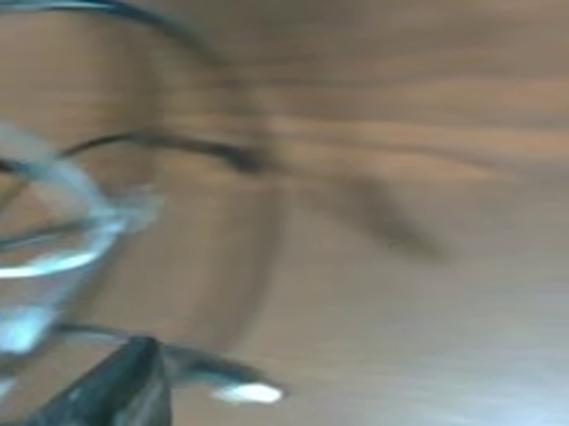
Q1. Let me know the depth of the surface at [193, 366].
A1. The depth is 0.449 meters.

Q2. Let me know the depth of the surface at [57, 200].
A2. The depth is 0.519 meters.

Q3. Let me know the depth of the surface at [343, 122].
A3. The depth is 0.400 meters.

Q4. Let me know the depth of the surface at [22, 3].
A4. The depth is 0.551 meters.

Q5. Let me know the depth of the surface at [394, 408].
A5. The depth is 0.377 meters.

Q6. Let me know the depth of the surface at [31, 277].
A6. The depth is 0.529 meters.

